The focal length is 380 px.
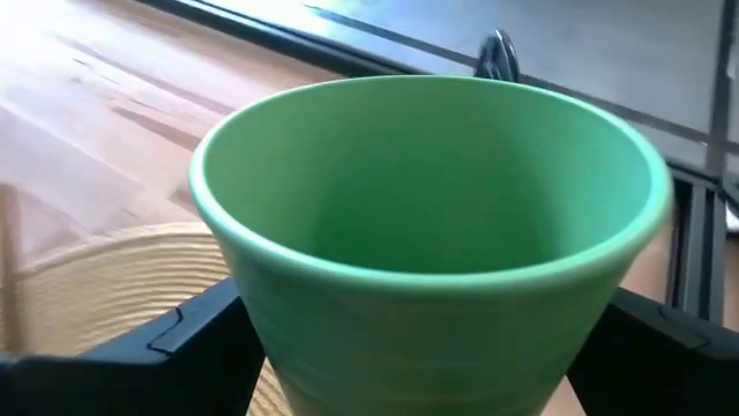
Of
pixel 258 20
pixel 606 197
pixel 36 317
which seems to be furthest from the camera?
pixel 258 20

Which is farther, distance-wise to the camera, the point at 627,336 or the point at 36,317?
the point at 36,317

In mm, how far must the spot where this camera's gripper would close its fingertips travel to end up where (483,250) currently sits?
23

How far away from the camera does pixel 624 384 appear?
7.3 cm

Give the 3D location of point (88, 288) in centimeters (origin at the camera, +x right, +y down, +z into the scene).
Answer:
(-18.7, 5.2, 24.1)

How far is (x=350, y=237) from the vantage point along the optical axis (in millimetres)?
117

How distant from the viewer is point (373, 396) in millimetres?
61

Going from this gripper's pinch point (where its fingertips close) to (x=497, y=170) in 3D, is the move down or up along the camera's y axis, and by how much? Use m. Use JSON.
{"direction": "up", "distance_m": 0.029}

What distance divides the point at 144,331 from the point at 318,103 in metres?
0.065

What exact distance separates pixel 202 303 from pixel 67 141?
0.337 m

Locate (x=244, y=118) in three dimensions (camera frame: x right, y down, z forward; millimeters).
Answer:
(-30, -20, 85)

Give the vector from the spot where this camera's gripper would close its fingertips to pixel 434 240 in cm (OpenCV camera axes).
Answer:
(0.8, -0.8, 1.0)

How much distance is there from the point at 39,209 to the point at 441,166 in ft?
1.039

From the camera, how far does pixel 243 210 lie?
0.082 metres

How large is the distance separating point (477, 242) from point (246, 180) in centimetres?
6.8

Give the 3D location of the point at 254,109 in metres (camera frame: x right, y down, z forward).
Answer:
(-0.029, -0.023, 0.087)

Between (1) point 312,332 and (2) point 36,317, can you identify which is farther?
(2) point 36,317

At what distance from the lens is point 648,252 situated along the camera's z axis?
0.845 ft

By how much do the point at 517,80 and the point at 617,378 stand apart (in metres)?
0.297

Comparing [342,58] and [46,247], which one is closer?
[46,247]

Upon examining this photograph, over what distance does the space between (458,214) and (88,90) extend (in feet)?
1.269

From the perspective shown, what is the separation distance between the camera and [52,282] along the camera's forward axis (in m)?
0.244

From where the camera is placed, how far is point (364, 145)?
10.8 cm

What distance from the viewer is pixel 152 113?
0.331 meters

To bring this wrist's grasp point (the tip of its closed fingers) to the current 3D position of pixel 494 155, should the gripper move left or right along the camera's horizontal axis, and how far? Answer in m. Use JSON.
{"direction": "right", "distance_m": 0.022}

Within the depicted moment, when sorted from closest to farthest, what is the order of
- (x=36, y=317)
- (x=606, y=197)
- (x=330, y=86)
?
(x=606, y=197) → (x=330, y=86) → (x=36, y=317)

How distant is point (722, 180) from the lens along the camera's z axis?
0.267 m
